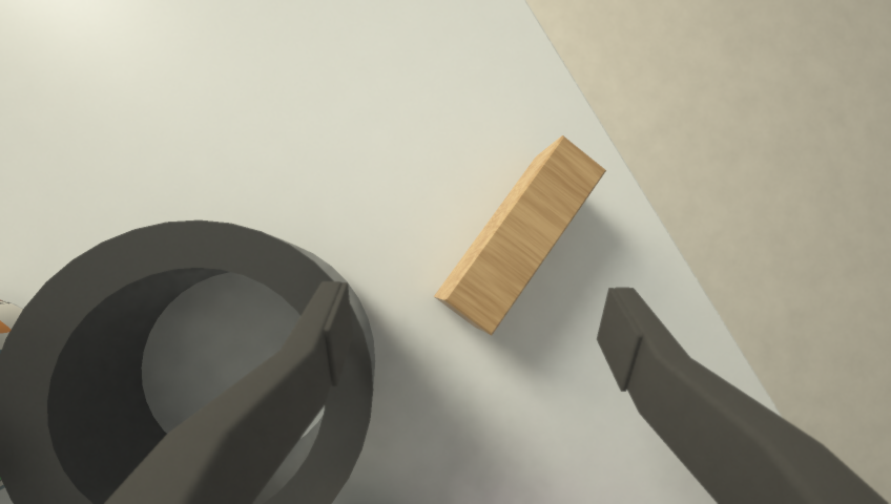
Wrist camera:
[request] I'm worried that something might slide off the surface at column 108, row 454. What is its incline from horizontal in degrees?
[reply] 90°
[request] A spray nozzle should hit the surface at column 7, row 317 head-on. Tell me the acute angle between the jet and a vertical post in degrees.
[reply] 90°
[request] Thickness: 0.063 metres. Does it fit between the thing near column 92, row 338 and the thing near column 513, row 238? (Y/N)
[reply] N
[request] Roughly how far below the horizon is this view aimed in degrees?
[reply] 81°
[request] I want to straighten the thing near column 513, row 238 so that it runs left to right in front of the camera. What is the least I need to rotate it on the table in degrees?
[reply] 54°
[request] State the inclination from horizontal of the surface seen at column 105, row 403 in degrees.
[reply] 90°
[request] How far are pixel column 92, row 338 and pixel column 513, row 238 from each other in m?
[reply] 0.142 metres
